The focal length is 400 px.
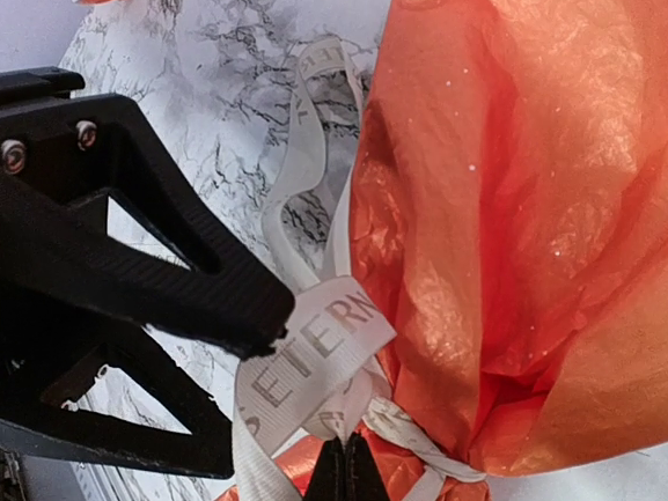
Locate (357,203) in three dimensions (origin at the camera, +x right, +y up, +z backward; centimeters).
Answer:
(0.7, 1.5, -12.7)

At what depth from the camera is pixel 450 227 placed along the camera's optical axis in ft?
0.324

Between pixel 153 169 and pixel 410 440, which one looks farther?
pixel 410 440

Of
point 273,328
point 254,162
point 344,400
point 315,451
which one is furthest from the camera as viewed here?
point 254,162

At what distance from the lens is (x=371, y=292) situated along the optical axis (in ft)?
0.397

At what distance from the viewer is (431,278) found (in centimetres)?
10.1

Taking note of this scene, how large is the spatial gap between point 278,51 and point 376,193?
0.451ft

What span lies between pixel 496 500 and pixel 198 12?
36.2 centimetres

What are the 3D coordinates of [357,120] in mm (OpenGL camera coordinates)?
(10, 59, -174)

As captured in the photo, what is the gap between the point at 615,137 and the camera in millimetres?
90

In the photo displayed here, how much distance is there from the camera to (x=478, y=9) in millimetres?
105

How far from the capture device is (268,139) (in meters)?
0.203

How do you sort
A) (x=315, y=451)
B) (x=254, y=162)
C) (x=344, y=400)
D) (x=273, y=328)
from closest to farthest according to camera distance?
(x=273, y=328) < (x=344, y=400) < (x=315, y=451) < (x=254, y=162)

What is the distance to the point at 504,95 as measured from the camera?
0.104 metres

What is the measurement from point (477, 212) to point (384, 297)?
0.039m

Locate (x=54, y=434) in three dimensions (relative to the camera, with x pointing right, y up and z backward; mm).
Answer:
(-71, -46, -77)

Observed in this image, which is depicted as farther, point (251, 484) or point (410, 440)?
point (410, 440)

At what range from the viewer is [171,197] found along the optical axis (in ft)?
0.264

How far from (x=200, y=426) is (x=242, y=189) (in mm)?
138

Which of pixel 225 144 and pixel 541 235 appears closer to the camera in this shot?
pixel 541 235

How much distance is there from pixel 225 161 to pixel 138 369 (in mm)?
139

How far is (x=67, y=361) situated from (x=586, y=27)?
182mm

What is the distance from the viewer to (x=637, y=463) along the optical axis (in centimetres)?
9.7
